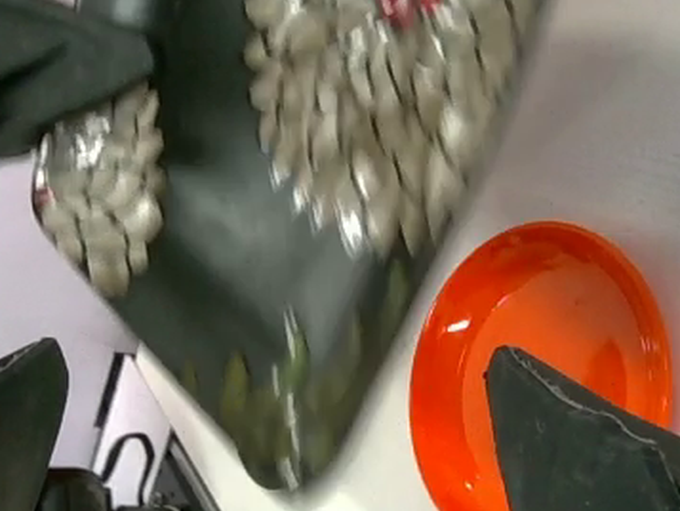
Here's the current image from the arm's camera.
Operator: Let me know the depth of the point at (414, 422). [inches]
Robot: 15.3
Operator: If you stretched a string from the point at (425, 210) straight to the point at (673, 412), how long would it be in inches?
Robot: 6.8
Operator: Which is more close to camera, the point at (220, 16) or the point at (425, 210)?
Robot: point at (425, 210)
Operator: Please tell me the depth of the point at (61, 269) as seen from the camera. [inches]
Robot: 32.6
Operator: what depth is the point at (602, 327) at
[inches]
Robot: 12.6
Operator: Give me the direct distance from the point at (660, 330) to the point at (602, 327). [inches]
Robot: 1.4
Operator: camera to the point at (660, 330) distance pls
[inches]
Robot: 11.2
